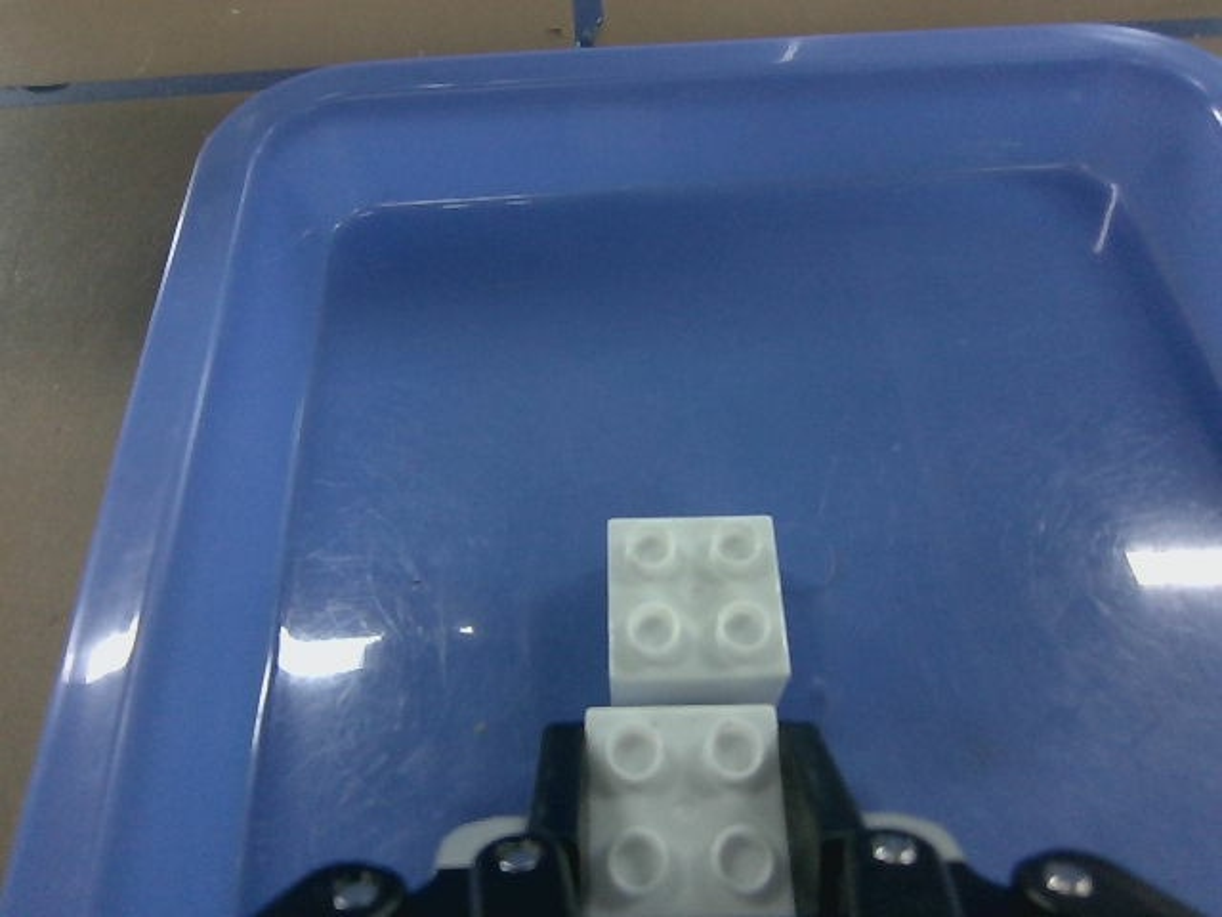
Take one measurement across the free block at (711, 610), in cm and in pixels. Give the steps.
Physical span ≈ 3.2 cm
Edges: (607, 612), (783, 609)
Apparent span = √((783 - 607)² + (612 - 609)²) = 176 px
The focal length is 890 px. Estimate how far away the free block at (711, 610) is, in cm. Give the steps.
Distance = focal length × physical span / apparent span = 890 × 3.2 / 176 = 16.2 cm
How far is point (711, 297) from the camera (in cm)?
22.9
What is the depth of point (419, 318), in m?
0.227
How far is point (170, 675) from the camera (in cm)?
16.1
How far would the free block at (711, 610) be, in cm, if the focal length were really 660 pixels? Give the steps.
Distance = focal length × physical span / apparent span = 660 × 3.2 / 176 = 12.0 cm
